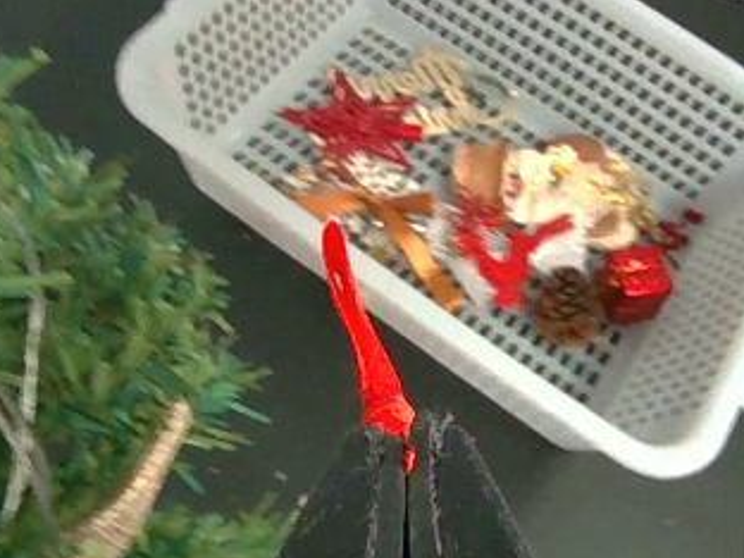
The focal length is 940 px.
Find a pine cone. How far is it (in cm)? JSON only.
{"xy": [563, 306], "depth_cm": 52.3}
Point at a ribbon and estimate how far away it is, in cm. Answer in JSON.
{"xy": [332, 199], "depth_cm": 53.6}
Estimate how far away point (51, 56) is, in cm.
59.1
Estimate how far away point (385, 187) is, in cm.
57.5
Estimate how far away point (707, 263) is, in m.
0.561
